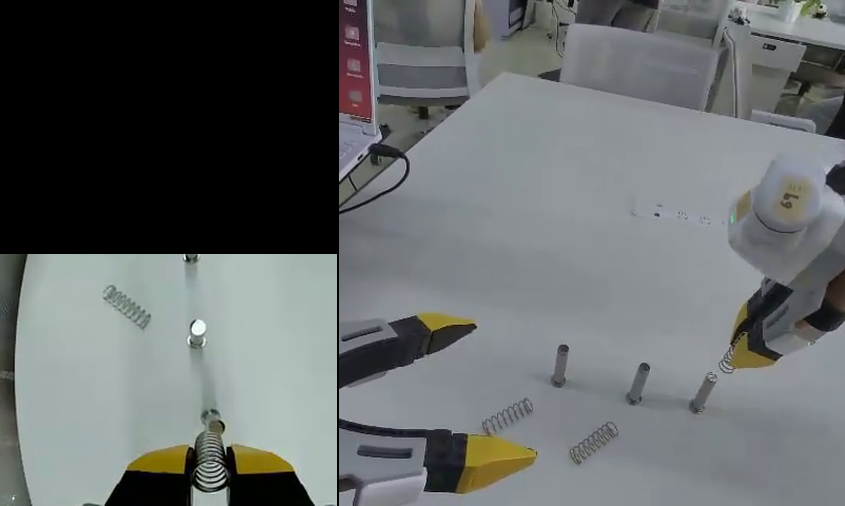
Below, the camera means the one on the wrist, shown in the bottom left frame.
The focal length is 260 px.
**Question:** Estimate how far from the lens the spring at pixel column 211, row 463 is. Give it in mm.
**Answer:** 119mm or so.

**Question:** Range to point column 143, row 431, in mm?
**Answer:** Somewhere near 237mm.

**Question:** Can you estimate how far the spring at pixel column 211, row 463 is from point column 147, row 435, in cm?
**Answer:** About 12.4cm apart.

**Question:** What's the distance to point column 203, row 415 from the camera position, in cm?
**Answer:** It's roughly 23.3cm from the lens.

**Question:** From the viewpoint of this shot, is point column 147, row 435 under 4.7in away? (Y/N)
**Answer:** N

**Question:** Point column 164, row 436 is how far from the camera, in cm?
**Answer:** It's roughly 23.6cm from the lens.

